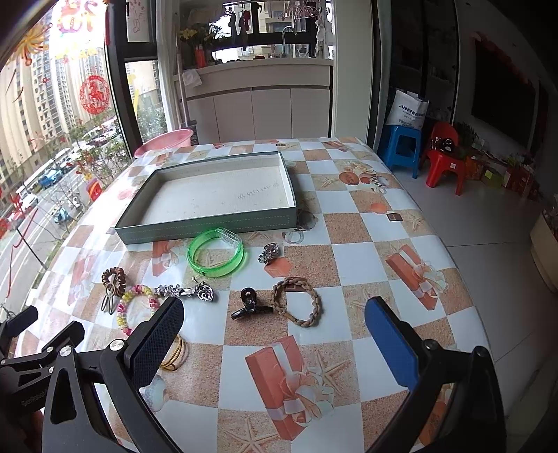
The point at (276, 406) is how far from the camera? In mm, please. 144 millimeters
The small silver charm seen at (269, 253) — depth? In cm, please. 26.8 centimeters
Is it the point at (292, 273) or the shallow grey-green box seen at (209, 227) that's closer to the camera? the point at (292, 273)
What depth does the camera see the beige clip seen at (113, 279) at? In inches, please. 8.9 inches
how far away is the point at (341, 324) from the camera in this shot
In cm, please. 20.0 centimeters
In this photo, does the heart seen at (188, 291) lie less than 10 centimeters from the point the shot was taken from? no
